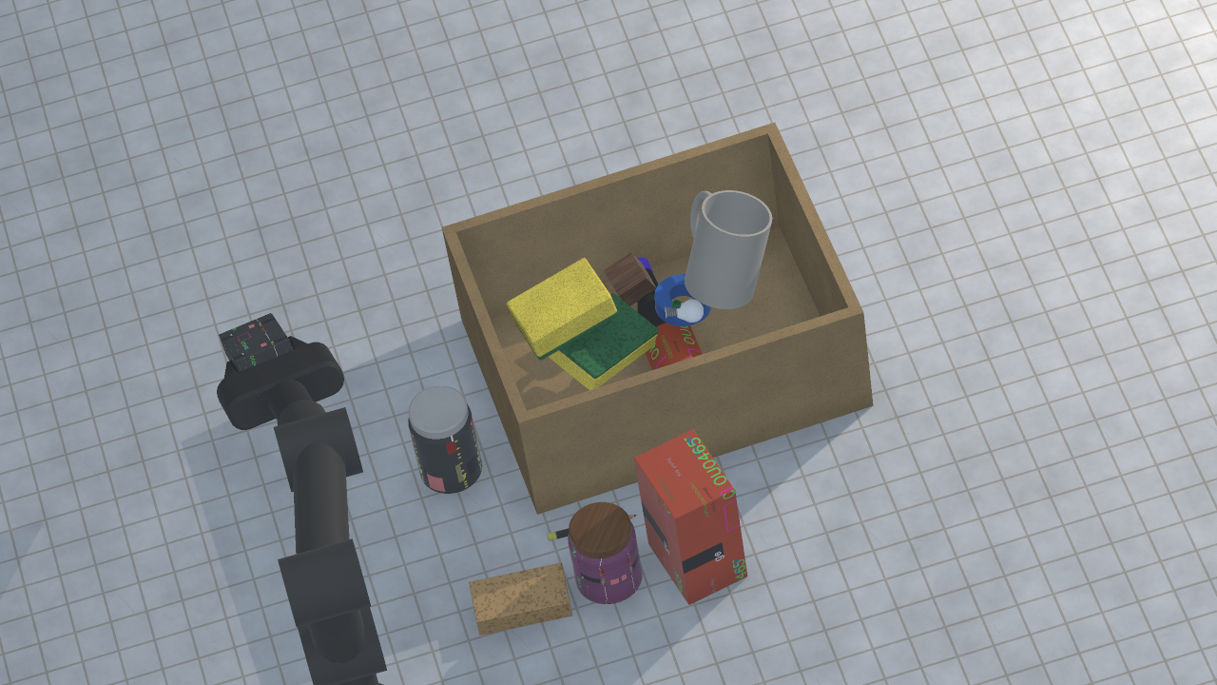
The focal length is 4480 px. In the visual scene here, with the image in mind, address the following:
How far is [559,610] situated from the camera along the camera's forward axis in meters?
4.908

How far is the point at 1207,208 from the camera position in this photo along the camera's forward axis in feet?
16.992

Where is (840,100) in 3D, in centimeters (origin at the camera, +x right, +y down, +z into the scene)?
(27.7, -28.9, 534.3)

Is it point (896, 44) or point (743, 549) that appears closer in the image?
point (743, 549)

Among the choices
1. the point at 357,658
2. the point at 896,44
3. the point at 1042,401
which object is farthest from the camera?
the point at 896,44

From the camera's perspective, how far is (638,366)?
5.123 meters

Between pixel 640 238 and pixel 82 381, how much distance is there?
26.38 inches

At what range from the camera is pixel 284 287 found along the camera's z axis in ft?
17.246

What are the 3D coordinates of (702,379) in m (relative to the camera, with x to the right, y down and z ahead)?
(0.103, 0.040, 4.922)

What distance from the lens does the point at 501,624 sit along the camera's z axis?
16.107 ft

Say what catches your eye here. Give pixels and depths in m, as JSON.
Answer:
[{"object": "sponge", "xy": [608, 347], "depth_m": 5.021}, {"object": "box", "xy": [520, 598], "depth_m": 4.910}]

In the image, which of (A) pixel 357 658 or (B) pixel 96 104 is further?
(B) pixel 96 104

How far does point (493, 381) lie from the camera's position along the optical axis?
5.022 meters

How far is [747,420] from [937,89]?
564 millimetres

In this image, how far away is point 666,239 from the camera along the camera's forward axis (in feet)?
16.999

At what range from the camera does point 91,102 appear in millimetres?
5472

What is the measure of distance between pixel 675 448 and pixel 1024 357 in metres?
0.471

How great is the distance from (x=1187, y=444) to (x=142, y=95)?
1.374m
